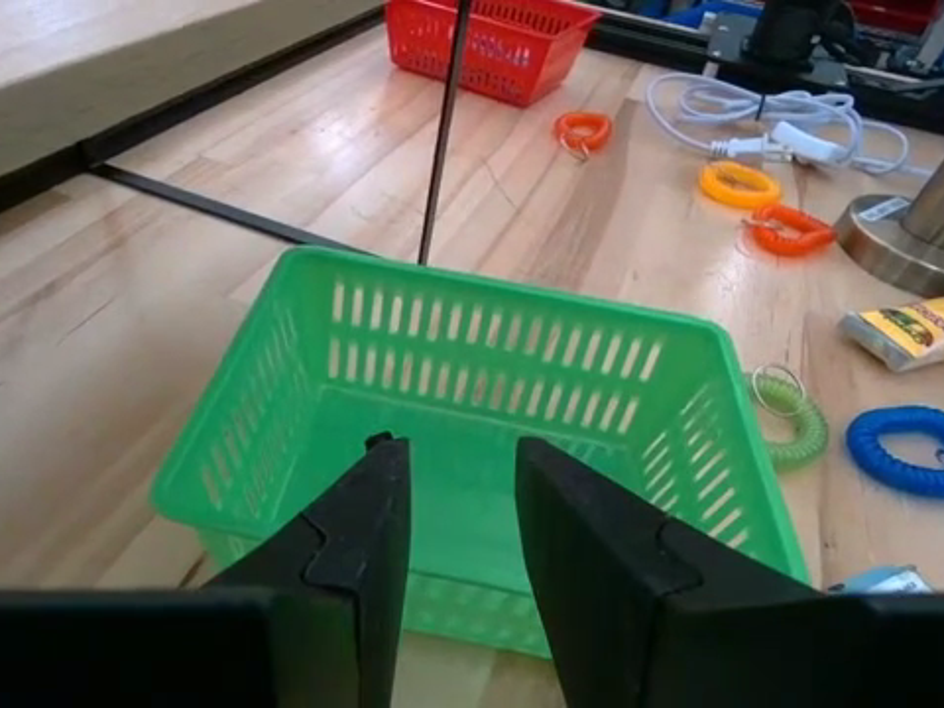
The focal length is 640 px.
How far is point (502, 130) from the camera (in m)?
0.467
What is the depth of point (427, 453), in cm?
23.9
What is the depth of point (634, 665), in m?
0.063
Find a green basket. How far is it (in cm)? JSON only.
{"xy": [461, 394], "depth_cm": 24.6}
